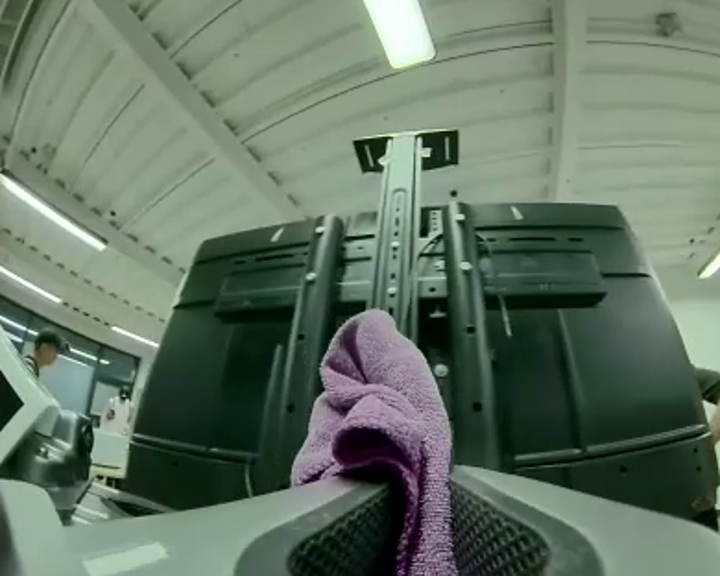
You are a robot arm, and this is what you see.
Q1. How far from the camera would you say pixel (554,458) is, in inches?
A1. Depth: 11.2 in.

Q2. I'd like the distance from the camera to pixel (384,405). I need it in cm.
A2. Pixel (384,405) sits about 9.9 cm away.

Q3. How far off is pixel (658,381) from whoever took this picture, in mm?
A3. That's 281 mm.

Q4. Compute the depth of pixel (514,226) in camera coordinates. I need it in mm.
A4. Approximately 545 mm.

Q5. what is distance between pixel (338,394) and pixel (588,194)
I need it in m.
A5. Around 2.554 m, point to point.

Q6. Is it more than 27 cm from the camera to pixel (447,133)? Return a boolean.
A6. true

